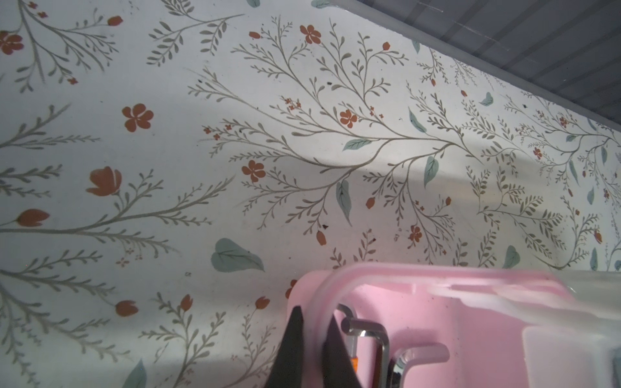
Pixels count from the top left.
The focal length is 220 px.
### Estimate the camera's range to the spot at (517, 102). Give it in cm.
Roughly 27.5 centimeters

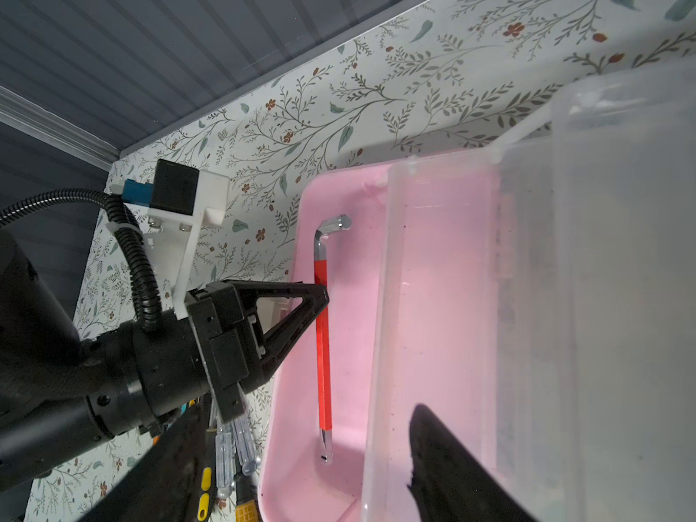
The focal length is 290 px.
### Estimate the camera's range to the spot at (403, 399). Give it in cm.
Roughly 25.8 centimeters

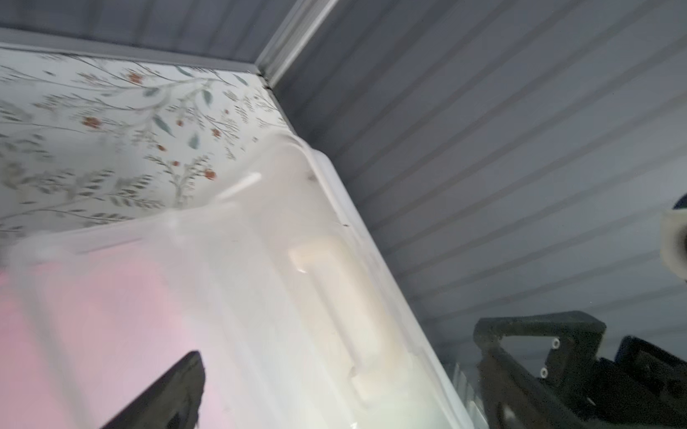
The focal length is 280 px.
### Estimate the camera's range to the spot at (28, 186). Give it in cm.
Roughly 23.9 centimeters

